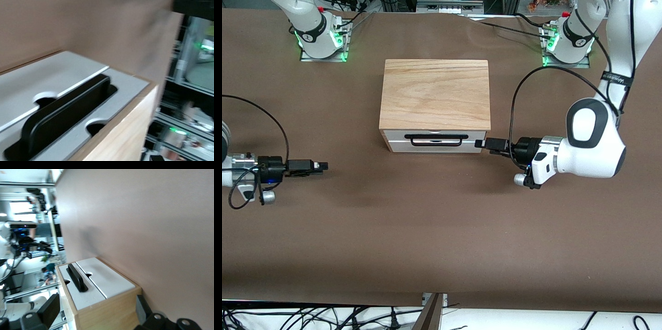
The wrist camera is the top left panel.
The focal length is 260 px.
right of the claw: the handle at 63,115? No.
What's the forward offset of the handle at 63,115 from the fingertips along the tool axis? Around 12.7 cm.
